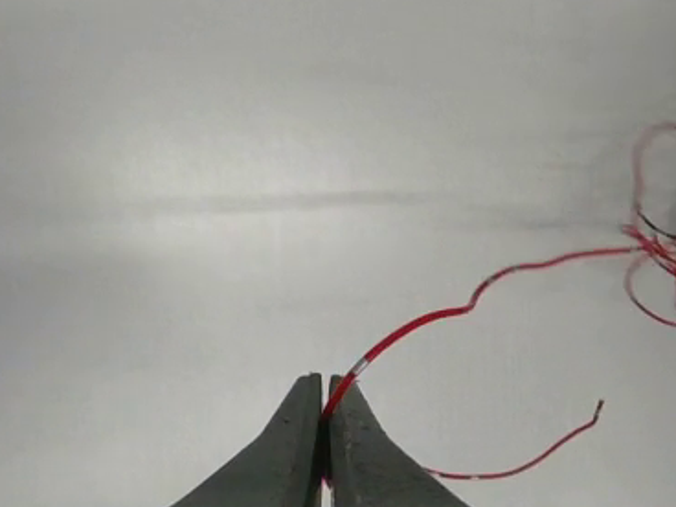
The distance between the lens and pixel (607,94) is 13 in.
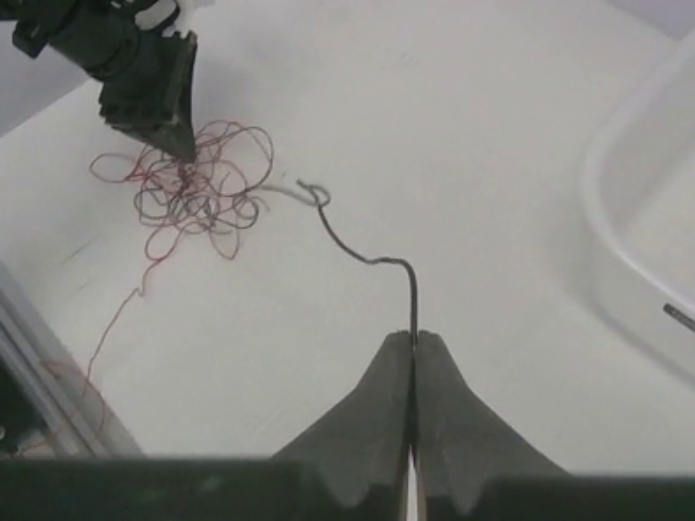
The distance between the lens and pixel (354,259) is 27 in.
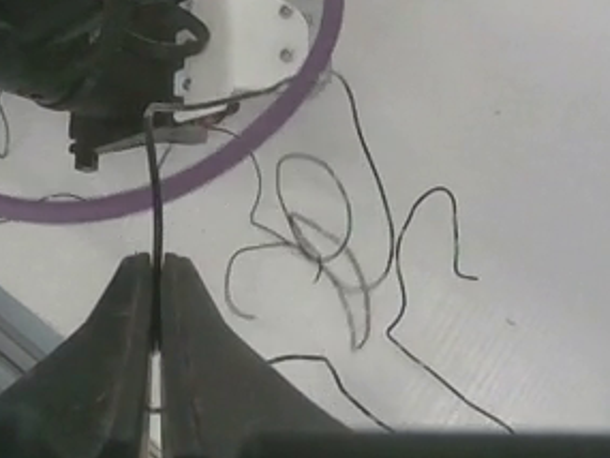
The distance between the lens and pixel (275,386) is 4 in.
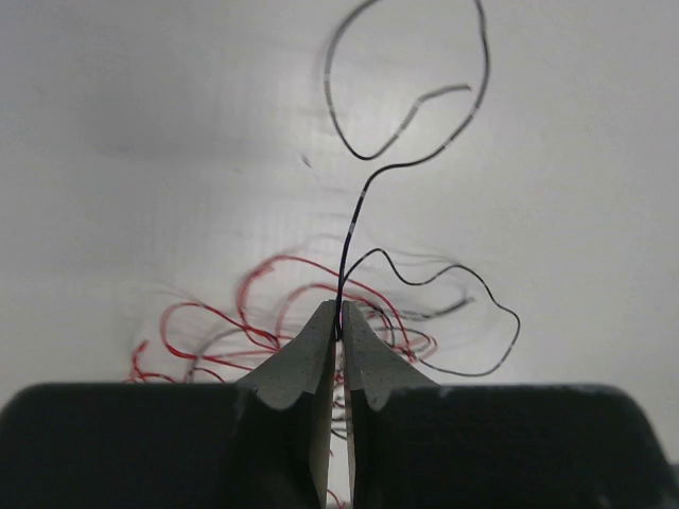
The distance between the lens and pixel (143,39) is 7 in.
